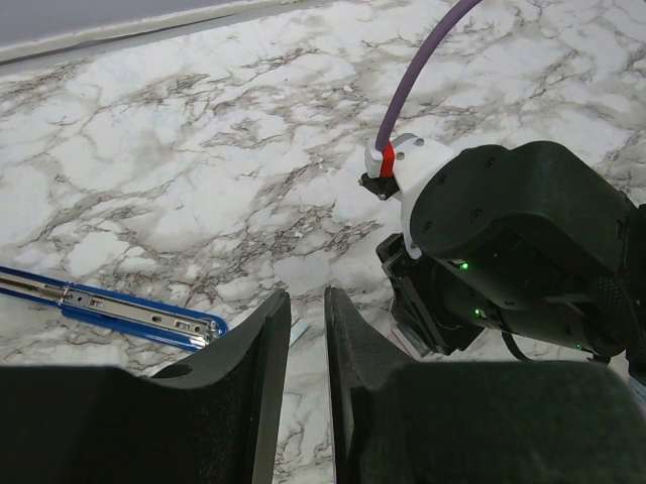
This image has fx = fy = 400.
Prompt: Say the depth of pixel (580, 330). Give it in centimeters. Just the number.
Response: 18.5

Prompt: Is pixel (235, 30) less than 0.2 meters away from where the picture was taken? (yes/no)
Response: no

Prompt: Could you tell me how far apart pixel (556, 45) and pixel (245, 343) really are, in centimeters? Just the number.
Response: 65.0

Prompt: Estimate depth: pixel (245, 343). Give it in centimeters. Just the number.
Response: 9.1

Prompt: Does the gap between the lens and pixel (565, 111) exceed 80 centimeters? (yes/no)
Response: no

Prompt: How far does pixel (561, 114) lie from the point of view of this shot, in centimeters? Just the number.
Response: 50.8

